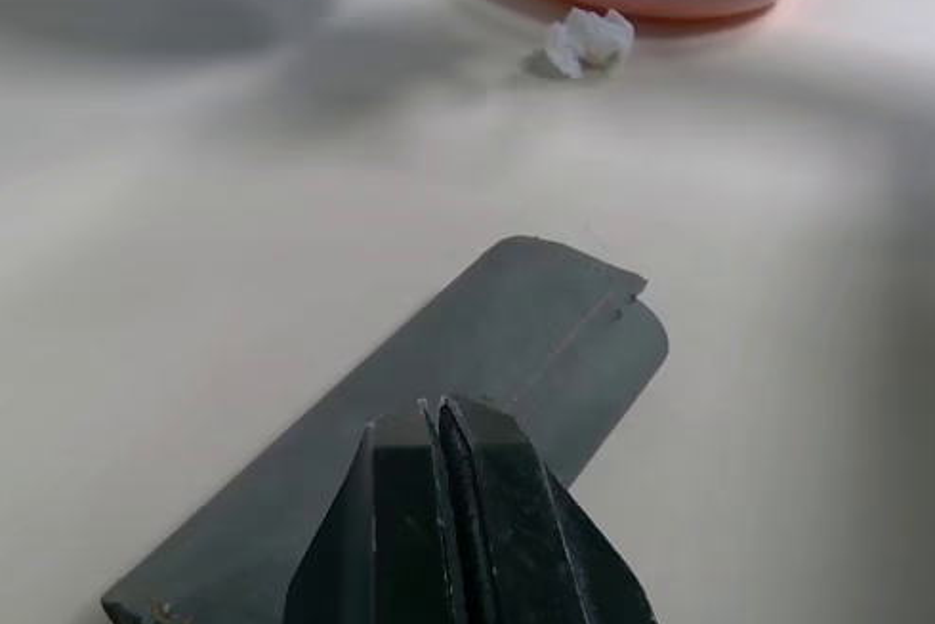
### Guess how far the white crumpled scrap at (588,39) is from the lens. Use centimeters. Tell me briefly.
Along the camera's viewing axis, the white crumpled scrap at (588,39) is 34.4 centimeters out.

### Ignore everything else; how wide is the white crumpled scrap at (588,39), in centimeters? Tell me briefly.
For the white crumpled scrap at (588,39), the width is 2.4 centimeters.

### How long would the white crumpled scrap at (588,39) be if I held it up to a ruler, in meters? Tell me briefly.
Physically, the white crumpled scrap at (588,39) is about 0.041 meters in length.

